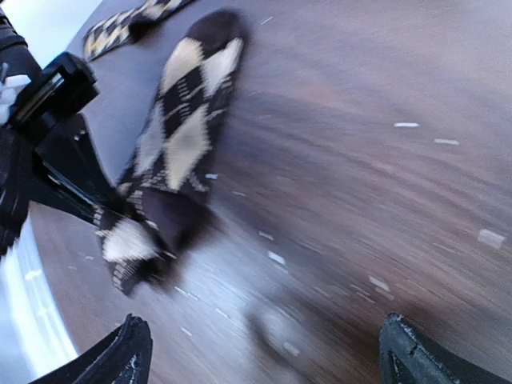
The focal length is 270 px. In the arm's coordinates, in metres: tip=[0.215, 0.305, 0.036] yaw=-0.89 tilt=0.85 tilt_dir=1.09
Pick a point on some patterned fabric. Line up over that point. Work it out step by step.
Patterned fabric: at (164, 186)
Where the gripper would land: (287, 325)
Error right in the image ≈ -0.075 m
Error up in the image ≈ 0.079 m
Image right, in the arm's axes = (cos(yaw), sin(yaw)) = (cos(-0.89), sin(-0.89)) = (0.629, -0.777)
Image up, in the arm's axes = (-sin(yaw), cos(yaw)) = (0.777, 0.629)
Move = error right · image right + error up · image up = -0.075 · (0.629, -0.777) + 0.079 · (0.777, 0.629) = (0.014, 0.108) m
New position = tip + move = (0.215, 0.305) + (0.014, 0.108) = (0.229, 0.413) m
Length of the move = √(0.014² + 0.108²) = 0.109 m
Lined up already (within 0.02 m)? 0.109 ≥ 0.02, so no
